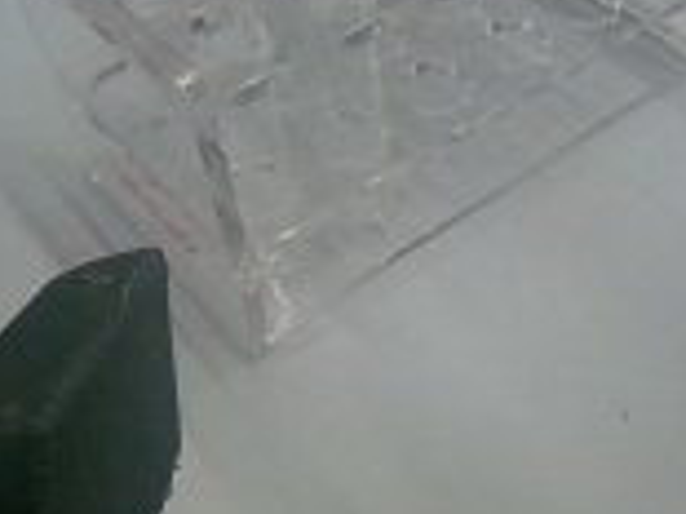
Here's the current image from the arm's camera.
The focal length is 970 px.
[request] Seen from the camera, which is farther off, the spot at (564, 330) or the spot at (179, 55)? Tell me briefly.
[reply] My answer is the spot at (564, 330).
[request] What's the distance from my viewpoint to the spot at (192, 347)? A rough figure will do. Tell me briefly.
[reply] The camera is 22 centimeters from the spot at (192, 347).
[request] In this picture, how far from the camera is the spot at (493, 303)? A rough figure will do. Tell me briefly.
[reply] Its depth is about 22 centimeters.
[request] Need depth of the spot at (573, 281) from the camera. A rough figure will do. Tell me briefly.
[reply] It's roughly 22 centimeters from the lens.
